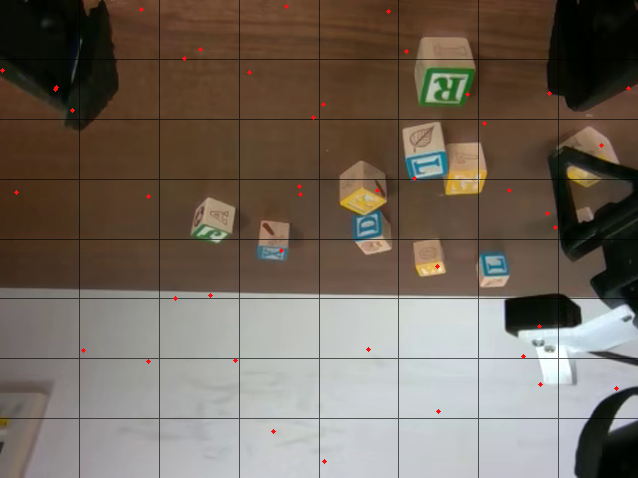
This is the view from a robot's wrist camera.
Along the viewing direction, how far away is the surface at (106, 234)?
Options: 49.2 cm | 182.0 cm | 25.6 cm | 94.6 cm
49.2 cm
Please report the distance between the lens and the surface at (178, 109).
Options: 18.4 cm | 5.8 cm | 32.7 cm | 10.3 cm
32.7 cm
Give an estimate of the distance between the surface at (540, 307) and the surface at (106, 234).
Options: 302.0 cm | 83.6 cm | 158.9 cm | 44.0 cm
44.0 cm
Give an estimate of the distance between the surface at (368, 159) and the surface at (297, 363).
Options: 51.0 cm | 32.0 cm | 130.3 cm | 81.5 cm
32.0 cm
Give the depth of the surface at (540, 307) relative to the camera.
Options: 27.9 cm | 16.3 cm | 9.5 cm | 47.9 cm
27.9 cm
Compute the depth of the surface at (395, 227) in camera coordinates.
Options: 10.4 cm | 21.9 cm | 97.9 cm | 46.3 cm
46.3 cm
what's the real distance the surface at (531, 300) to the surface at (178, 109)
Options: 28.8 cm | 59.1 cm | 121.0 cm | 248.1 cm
28.8 cm
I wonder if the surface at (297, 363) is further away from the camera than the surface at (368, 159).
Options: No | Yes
Yes
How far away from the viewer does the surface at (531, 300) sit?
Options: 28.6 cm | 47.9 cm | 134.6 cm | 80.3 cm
28.6 cm
